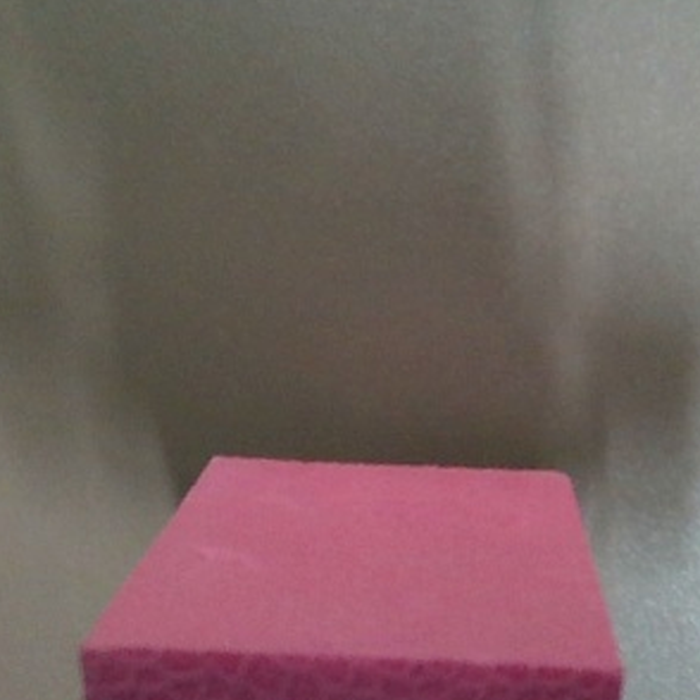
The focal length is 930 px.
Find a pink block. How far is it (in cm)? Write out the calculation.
Pixel: (351, 670)
Opposite edges: (86, 692), (620, 692)
Size in the image = 620 - 86 = 534 px
Physical size: about 6.0 cm
Depth = focal length * physical size / size in the image = 930 * 6.0 / 534 = 10.4 cm
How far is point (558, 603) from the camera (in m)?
0.116
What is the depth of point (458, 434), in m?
0.170
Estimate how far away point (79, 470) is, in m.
0.182
